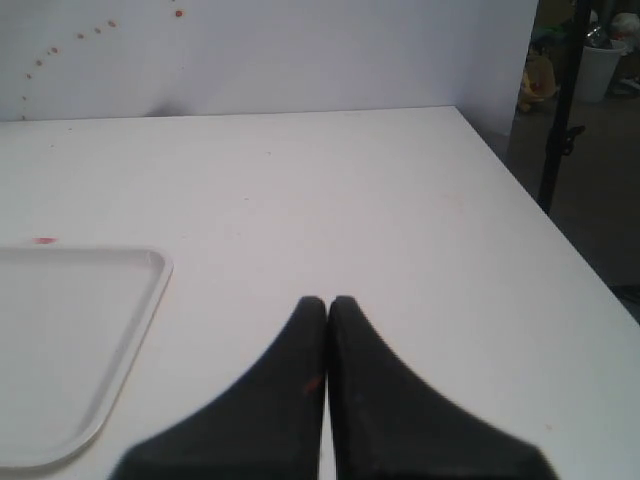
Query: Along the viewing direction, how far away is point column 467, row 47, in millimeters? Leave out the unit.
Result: 683
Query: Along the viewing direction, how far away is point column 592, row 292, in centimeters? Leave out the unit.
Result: 39.3
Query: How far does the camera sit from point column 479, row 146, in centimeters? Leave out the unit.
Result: 62.1
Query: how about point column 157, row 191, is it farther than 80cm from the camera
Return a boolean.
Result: false
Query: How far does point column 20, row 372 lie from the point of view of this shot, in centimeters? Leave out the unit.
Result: 32.6
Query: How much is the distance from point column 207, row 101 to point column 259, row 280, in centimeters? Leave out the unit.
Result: 37.9
